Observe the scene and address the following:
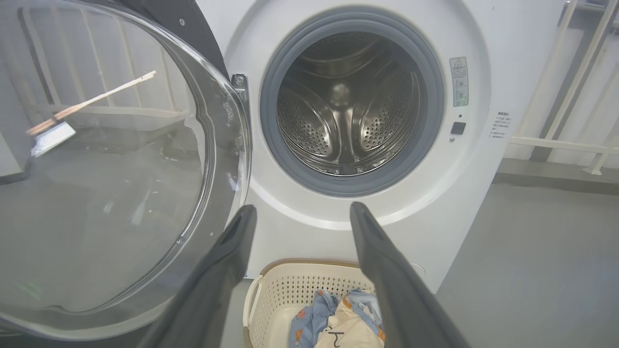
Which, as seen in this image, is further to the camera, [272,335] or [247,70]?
[272,335]

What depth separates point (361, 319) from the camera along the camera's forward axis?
453 millimetres

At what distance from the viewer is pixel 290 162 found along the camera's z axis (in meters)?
0.467

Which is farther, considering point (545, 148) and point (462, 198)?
point (545, 148)

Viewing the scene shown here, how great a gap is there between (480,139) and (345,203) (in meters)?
0.274

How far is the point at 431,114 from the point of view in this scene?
416 millimetres

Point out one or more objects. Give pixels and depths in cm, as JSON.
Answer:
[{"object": "clothes", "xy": [339, 323], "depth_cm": 45.4}, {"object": "cream basket", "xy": [281, 299], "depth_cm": 55.3}, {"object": "white washing machine", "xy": [464, 202], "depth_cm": 47.0}]

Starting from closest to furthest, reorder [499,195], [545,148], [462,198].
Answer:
1. [462,198]
2. [499,195]
3. [545,148]

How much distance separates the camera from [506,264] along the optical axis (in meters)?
0.710

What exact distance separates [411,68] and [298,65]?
0.183m

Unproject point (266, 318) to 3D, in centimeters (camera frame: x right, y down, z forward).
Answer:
(-8.9, 32.0, 51.0)

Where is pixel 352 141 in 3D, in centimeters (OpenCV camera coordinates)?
(8.7, -5.3, 47.8)

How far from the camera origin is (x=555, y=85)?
43.51 inches

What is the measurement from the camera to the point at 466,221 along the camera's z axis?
1.600 ft

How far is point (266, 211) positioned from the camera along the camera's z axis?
0.510 metres

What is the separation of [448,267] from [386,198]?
0.234m

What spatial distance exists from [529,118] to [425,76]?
1.221 meters

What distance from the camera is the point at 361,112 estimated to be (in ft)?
1.483
